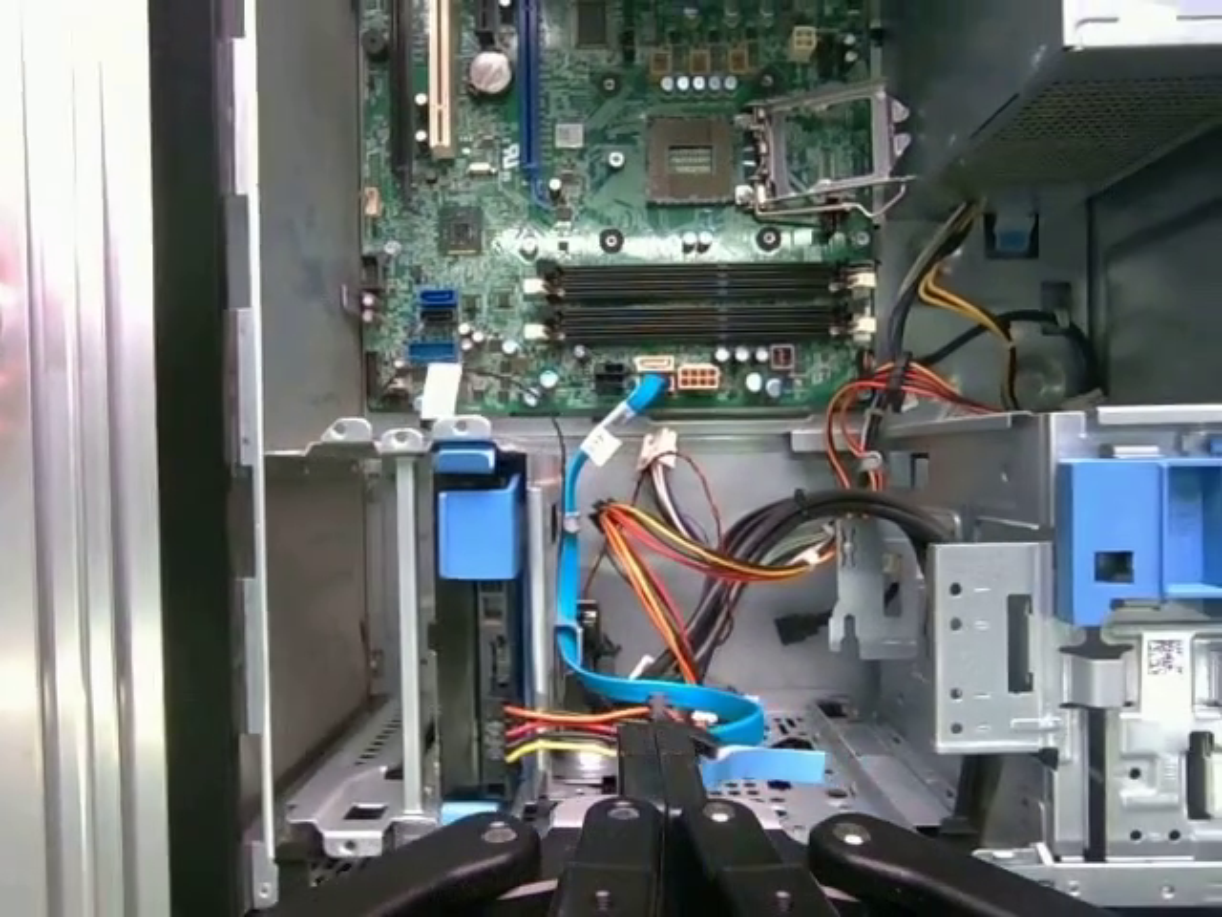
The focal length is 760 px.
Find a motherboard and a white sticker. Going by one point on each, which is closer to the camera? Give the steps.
Motherboard: pixel (621, 190), depth: about 36.1 cm
White sticker: pixel (440, 400), depth: about 30.2 cm
Depths: 30.2 < 36.1
Answer: white sticker
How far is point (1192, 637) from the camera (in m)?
0.215
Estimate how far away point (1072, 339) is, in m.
0.364
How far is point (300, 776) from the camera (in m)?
0.272
